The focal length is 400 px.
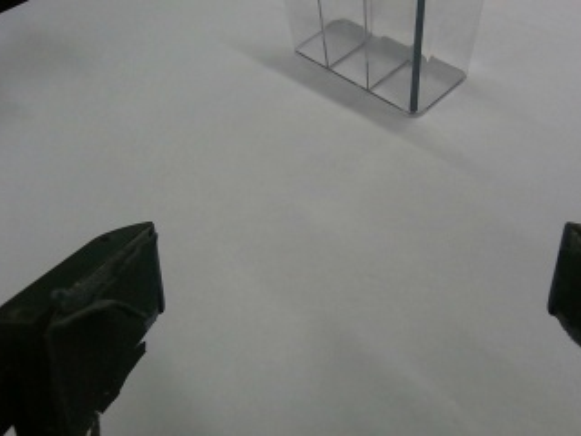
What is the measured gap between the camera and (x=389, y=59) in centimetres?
23.7

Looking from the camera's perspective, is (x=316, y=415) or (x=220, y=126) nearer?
(x=316, y=415)

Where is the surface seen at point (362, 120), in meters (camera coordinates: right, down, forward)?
(0.048, -0.065, 0.263)

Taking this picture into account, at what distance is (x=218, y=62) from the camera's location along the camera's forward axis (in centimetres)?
33.0

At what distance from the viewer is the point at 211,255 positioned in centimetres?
22.5

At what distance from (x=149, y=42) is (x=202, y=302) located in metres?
0.270

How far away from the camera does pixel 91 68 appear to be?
358mm

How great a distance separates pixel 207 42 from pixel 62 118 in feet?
0.441

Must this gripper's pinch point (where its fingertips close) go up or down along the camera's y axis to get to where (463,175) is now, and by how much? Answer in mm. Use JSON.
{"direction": "up", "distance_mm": 31}

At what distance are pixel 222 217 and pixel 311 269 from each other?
66 millimetres

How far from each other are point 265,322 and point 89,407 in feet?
0.446

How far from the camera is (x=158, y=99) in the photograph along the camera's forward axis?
31.6 cm

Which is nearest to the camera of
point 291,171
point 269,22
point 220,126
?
point 291,171

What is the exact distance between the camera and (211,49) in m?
0.342

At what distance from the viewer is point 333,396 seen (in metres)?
0.172

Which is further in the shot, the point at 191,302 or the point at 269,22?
the point at 269,22

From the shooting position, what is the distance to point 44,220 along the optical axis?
0.265m

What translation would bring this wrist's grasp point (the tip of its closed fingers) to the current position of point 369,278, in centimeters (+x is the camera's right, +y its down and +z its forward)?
(2.4, 2.5, 8.8)

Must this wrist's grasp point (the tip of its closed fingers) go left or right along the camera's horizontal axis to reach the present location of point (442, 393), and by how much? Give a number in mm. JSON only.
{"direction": "right", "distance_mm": 48}

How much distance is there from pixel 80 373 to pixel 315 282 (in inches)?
5.86

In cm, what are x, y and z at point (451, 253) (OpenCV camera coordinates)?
(8.3, 1.8, 19.8)

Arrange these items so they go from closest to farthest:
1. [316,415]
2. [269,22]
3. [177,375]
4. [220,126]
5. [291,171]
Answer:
[316,415] → [177,375] → [291,171] → [220,126] → [269,22]

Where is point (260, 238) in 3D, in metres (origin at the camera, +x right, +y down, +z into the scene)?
(-0.017, 0.012, 0.225)

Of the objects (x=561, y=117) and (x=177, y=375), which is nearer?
(x=177, y=375)

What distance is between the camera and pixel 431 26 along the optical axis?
204mm

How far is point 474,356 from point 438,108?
162 mm

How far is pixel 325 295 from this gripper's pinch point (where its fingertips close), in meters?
0.093
